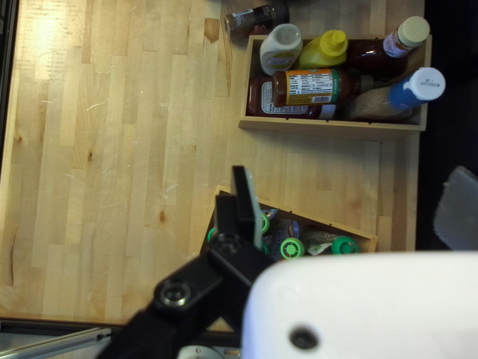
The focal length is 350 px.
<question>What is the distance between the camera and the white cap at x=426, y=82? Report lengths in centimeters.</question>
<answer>42.7 cm</answer>
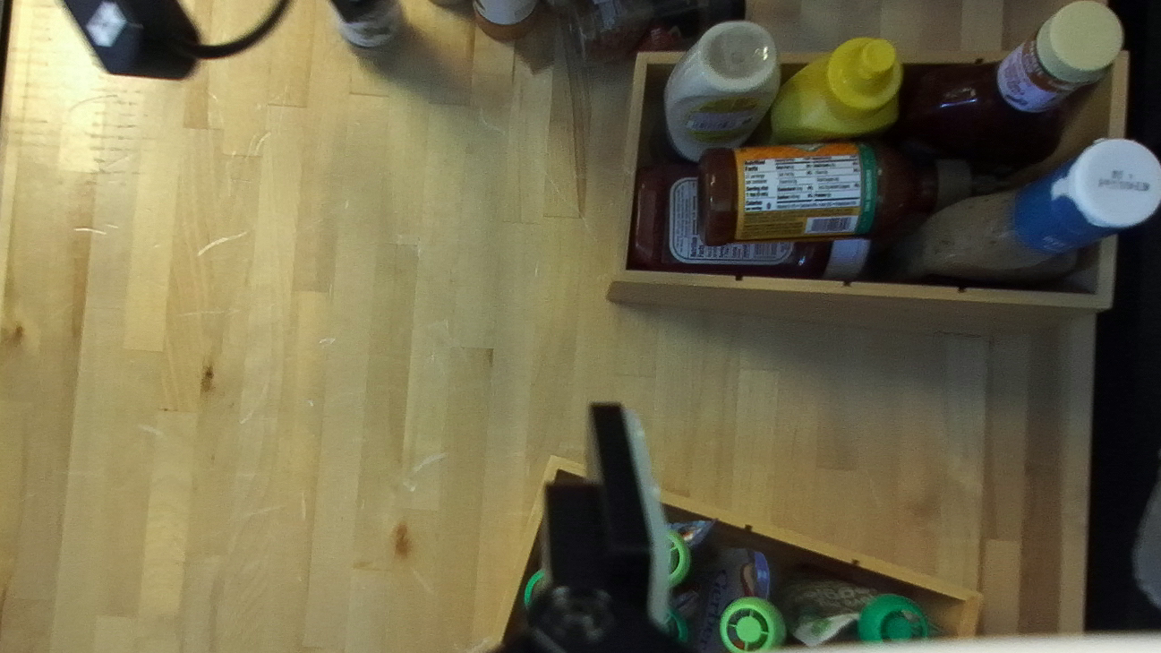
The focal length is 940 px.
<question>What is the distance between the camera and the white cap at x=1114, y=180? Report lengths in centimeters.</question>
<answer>42.7 cm</answer>
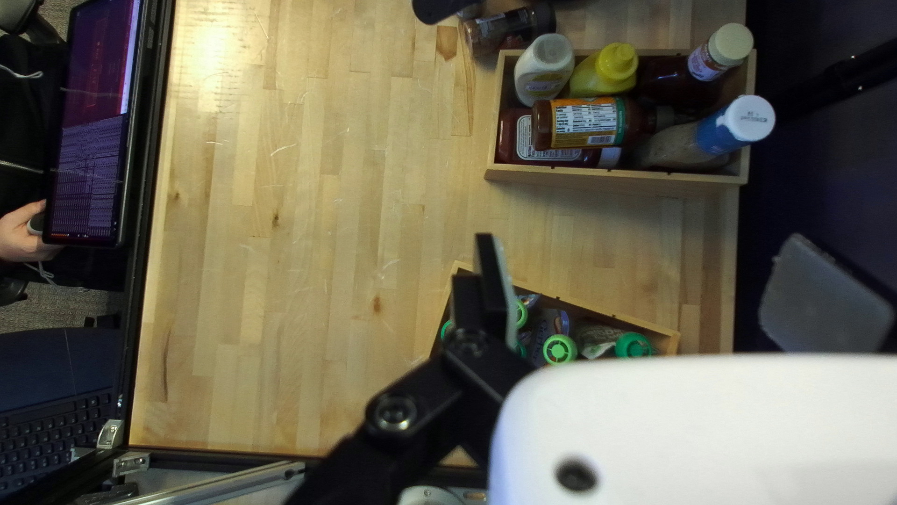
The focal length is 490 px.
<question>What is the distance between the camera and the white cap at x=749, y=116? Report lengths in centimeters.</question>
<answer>42.7 cm</answer>
